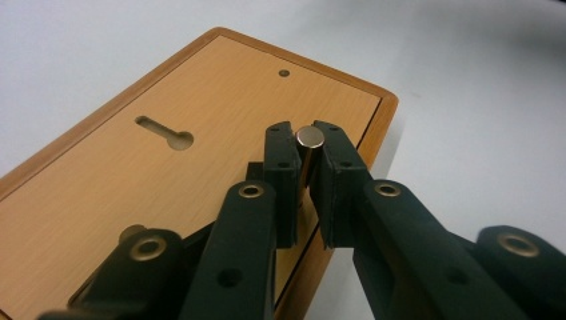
Q: What's the camera's distance to the single wooden board at 166,175? Tell me briefly.
A: Its depth is about 12 centimetres.
Q: Could you estimate how far the surface at 442,20 is from the camera? Tell me briefly.
A: 26 centimetres.
Q: How much extra depth does the surface at 334,62 have over the surface at 127,287? Tell me briefly.
A: 16 centimetres, approximately.
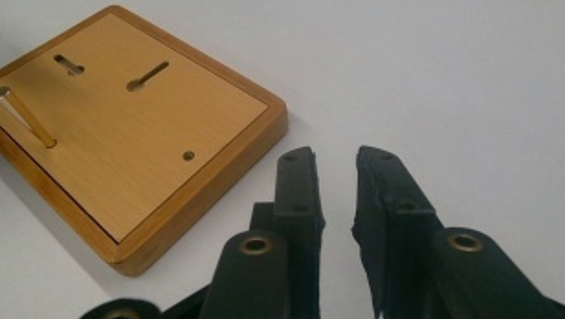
Q: What's the camera's distance to the pin at 22,114? Tell me briefly.
A: Its depth is about 21 centimetres.
Q: Could you estimate how far the surface at 443,175 is from the camera? Tell me briefly.
A: 21 centimetres.
Q: How much extra depth does the surface at 391,48 have over the board at 121,125? Tell me briefly.
A: 5 centimetres, approximately.
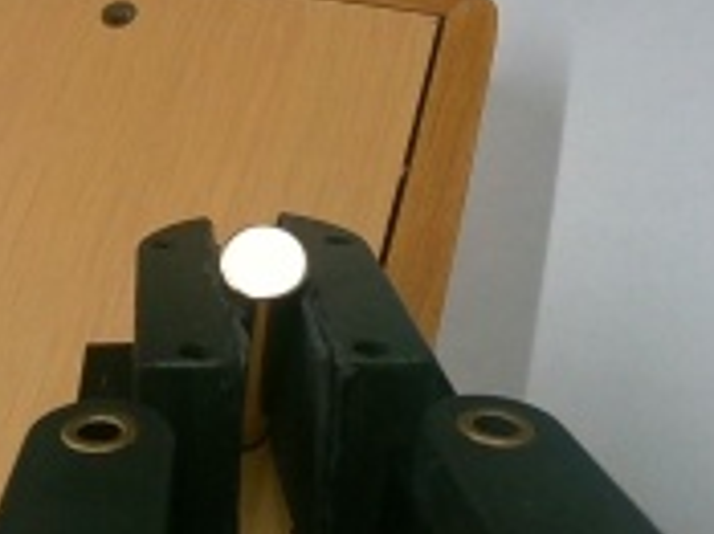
Q: What's the camera's distance to the thin metal pin at 263,262? Tell me briefly.
A: Its depth is about 10 centimetres.
Q: Could you estimate how far the surface at 140,234 is from the camera? Tell me briefly.
A: 13 centimetres.
